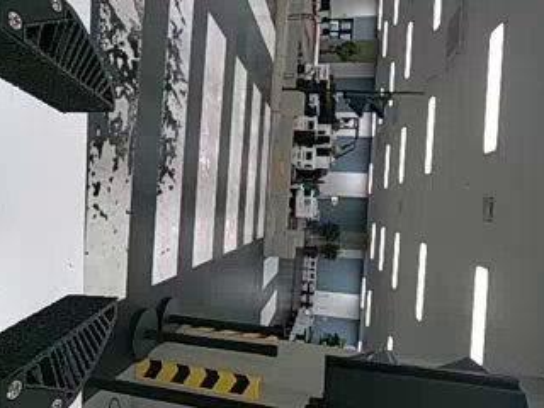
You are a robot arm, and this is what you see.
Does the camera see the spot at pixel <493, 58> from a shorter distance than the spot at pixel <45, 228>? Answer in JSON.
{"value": false}
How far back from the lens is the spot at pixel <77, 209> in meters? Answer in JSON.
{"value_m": 0.58}
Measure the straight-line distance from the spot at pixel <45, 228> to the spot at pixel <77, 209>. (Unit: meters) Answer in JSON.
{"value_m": 0.07}
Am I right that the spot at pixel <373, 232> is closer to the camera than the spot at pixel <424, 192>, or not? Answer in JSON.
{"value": false}
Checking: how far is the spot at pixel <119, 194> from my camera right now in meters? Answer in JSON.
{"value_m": 2.01}
